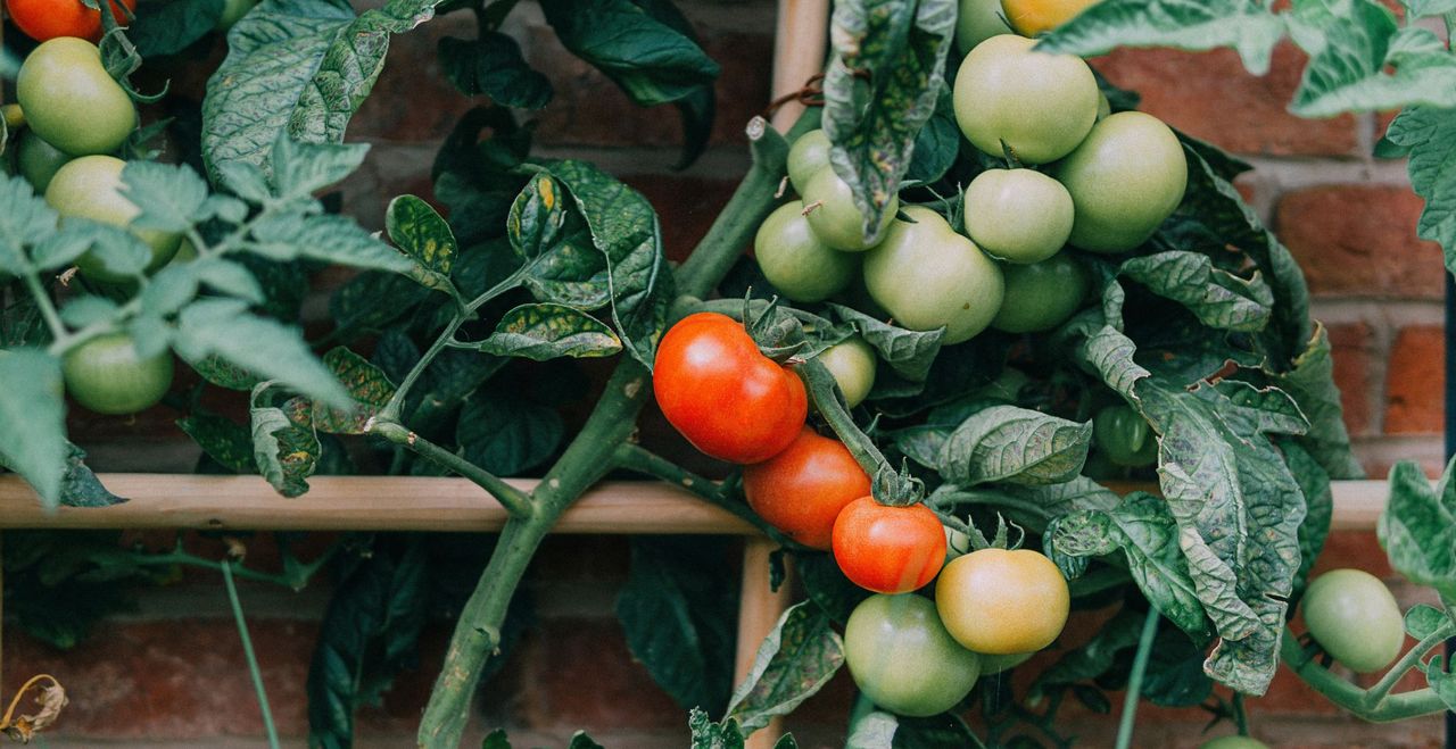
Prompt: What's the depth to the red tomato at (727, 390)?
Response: 534 millimeters

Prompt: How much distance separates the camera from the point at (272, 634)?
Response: 707 millimeters

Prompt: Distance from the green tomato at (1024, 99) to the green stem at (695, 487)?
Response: 226 millimeters

